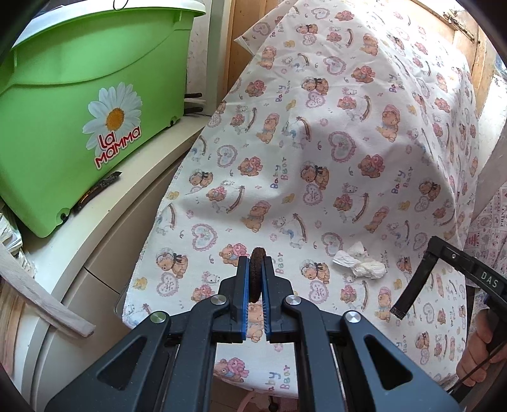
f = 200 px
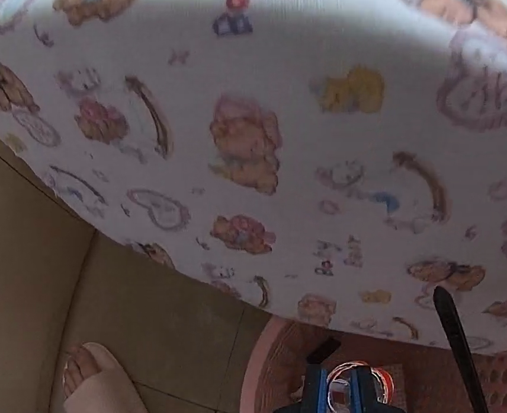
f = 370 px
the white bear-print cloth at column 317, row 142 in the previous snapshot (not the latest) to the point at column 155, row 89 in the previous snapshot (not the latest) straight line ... 10.8 inches
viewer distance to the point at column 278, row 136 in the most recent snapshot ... 4.3 inches
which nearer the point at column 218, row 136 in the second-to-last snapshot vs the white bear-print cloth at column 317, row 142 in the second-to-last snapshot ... the white bear-print cloth at column 317, row 142 in the second-to-last snapshot
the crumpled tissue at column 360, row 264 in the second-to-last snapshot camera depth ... 8.4 inches
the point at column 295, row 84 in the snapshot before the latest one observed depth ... 8.7 inches
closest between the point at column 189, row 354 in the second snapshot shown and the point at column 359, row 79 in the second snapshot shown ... the point at column 359, row 79 in the second snapshot shown
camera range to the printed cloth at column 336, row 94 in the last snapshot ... 3.5 inches
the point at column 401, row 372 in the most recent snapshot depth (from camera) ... 15.1 inches
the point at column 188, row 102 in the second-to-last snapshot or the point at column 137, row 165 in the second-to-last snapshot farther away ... the point at column 188, row 102 in the second-to-last snapshot
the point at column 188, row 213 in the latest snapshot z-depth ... 6.6 inches
